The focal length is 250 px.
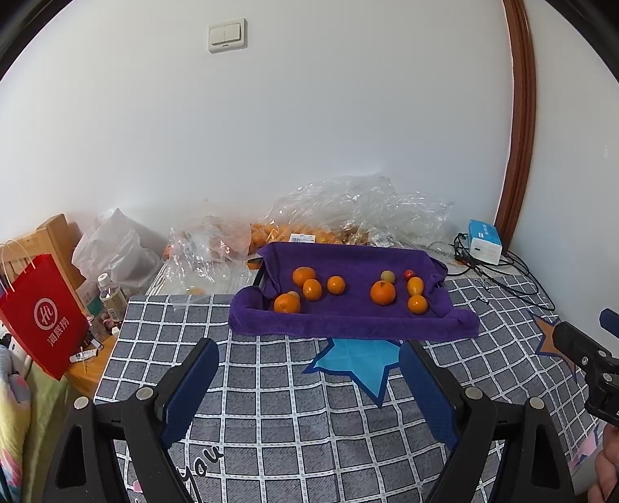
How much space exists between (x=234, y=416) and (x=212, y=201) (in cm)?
51.4

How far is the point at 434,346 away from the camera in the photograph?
1.072 ft

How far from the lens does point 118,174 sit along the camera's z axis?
538 millimetres

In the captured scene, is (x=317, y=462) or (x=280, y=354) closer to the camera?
(x=317, y=462)

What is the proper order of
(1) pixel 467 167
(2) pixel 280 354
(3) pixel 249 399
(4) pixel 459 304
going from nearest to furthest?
(3) pixel 249 399, (2) pixel 280 354, (4) pixel 459 304, (1) pixel 467 167

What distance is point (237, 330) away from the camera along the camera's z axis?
1.147 ft

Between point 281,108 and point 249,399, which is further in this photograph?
point 281,108

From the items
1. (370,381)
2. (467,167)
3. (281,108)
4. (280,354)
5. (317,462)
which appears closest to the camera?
(317,462)

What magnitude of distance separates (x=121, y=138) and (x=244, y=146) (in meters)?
0.369

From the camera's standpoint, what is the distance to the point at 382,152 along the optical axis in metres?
0.564

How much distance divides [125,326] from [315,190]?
461 mm

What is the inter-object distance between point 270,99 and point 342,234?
36.1 centimetres

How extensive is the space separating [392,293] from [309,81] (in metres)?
0.485

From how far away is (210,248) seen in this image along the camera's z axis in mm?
470

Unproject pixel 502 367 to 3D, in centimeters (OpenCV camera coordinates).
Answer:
(29.9, 17.0, 27.0)

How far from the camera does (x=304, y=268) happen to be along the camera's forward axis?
439 millimetres

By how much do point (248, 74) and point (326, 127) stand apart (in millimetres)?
226

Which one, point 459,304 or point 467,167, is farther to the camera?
point 467,167

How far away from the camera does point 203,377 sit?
0.087 metres

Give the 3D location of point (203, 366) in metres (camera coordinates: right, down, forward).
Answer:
(-0.044, 0.046, 0.088)

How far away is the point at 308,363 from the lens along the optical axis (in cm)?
31.0

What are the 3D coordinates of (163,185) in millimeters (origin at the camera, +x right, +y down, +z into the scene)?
(-386, -182, 573)

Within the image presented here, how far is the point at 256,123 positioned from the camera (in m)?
0.522
